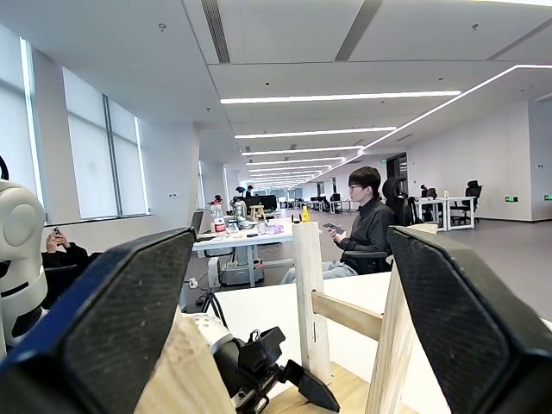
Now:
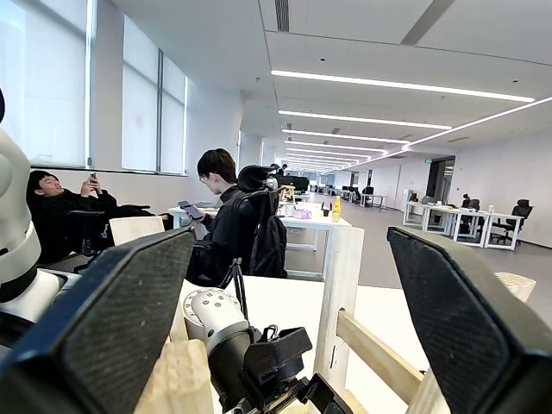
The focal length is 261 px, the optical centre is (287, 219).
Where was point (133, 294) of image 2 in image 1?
on the gripper
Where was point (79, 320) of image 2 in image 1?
on the gripper
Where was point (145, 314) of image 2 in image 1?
on the gripper
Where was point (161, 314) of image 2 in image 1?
on the gripper
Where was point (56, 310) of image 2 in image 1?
on the gripper
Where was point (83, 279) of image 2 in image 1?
on the gripper
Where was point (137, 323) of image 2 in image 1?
on the gripper
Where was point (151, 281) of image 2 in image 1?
on the gripper
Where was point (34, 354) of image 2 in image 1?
on the gripper
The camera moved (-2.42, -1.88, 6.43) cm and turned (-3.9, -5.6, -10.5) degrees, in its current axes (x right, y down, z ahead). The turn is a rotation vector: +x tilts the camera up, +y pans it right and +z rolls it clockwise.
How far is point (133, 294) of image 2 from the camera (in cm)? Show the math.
In image 1: it moves with the camera, so can't triangulate
Depth by eye ≈ 6.7 cm
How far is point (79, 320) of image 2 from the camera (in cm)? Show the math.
In image 1: it moves with the camera, so can't triangulate
Depth by eye ≈ 5.2 cm
